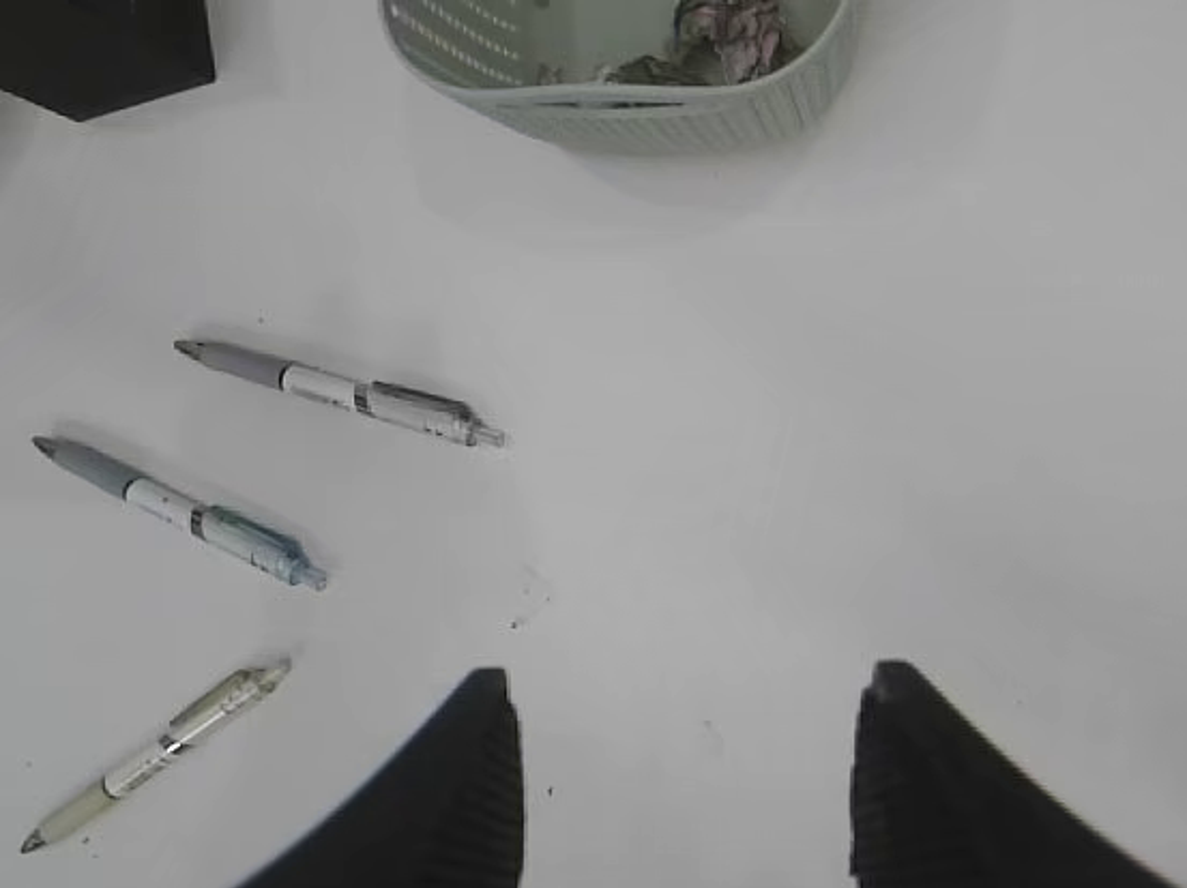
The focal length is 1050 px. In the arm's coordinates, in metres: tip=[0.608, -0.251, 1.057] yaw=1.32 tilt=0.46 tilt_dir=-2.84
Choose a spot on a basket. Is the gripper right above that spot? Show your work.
Basket: at (642, 108)
Spot straight below the gripper: (856, 515)
Gap right in the image ≈ -0.059 m
Gap up in the image ≈ 0.129 m
Image right, in the arm's axes = (cos(yaw), sin(yaw)) = (cos(1.32), sin(1.32)) = (0.248, 0.969)
Image up, in the arm's axes = (-sin(yaw), cos(yaw)) = (-0.969, 0.248)
Move = gap right × image right + gap up × image up = -0.059 × (0.248, 0.969) + 0.129 × (-0.969, 0.248) = (-0.140, -0.025) m
Target = tip + move = (0.608, -0.251) + (-0.140, -0.025) = (0.468, -0.276) m
Length of the move = √((-0.140)² + (-0.025)²) = 0.142 m
Lined up (within 0.02 m)? 0.142 ≥ 0.02, so no
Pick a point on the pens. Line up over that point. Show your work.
Pens: at (153, 758)
Spot straight below the gripper: (856, 515)
Gap right in the image ≈ -0.290 m
Gap up in the image ≈ -0.103 m
Image right, in the arm's axes = (cos(yaw), sin(yaw)) = (cos(1.32), sin(1.32)) = (0.248, 0.969)
Image up, in the arm's axes = (-sin(yaw), cos(yaw)) = (-0.969, 0.248)
Move = gap right × image right + gap up × image up = -0.290 × (0.248, 0.969) + (-0.103) × (-0.969, 0.248) = (0.028, -0.307) m
Target = tip + move = (0.608, -0.251) + (0.028, -0.307) = (0.636, -0.558) m
Length of the move = √(0.028² + (-0.307)²) = 0.308 m
Lined up before the move (within 0.02 m)? 0.308 ≥ 0.02, so no
